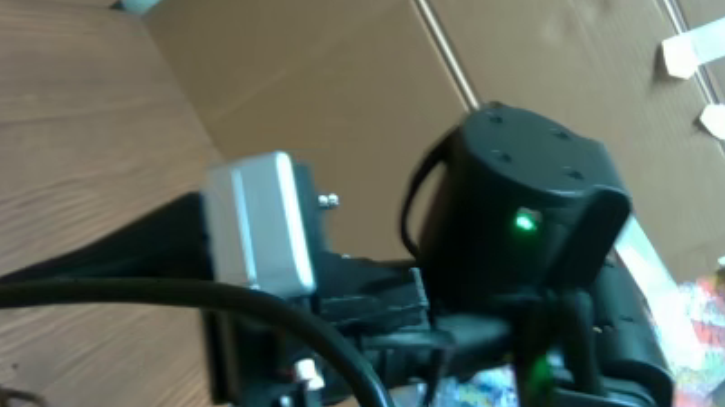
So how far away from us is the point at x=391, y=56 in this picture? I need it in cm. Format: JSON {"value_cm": 96.0}
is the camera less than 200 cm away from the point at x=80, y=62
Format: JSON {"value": true}
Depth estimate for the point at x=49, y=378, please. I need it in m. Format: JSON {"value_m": 0.615}
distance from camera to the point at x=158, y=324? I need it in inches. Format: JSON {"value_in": 30.4}
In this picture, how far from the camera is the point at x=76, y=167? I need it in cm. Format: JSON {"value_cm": 78.6}
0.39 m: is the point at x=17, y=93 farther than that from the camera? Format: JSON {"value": true}
